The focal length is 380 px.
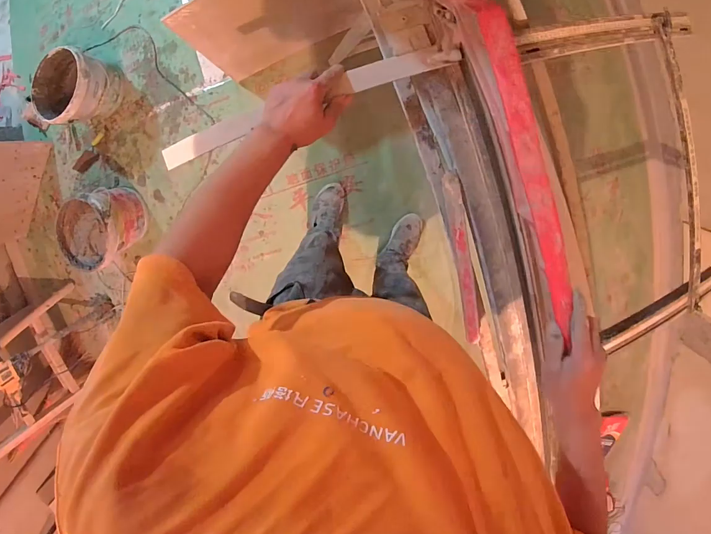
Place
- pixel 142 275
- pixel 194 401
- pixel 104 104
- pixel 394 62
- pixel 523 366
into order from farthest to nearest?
1. pixel 104 104
2. pixel 523 366
3. pixel 394 62
4. pixel 142 275
5. pixel 194 401

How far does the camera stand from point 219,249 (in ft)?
1.39

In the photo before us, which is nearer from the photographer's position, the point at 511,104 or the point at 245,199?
the point at 511,104

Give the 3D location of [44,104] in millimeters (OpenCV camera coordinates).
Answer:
(-1239, -608, 1021)

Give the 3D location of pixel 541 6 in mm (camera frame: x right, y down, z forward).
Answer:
(783, -1087, 1188)

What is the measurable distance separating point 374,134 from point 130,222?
40.14 inches

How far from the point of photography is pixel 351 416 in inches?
10.01

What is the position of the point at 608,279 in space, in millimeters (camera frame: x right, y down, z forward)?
(1218, 76, 1552)

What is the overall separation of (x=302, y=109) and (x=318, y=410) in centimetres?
39.7

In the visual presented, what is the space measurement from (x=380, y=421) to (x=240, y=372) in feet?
0.36

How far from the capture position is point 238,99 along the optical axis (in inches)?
51.56

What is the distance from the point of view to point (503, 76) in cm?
34.8

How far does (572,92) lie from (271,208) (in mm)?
1359

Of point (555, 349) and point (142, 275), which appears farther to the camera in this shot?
point (555, 349)

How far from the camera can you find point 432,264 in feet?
4.96

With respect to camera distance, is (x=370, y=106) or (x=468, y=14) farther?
(x=370, y=106)

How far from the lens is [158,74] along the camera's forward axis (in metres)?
1.27

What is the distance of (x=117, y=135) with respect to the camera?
4.351 ft

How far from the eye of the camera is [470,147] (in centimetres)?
57.7

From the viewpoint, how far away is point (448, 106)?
0.56 meters

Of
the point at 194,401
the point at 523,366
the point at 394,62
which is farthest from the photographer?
the point at 523,366

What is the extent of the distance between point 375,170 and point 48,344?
5.530ft

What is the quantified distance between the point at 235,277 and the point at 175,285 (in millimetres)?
1239
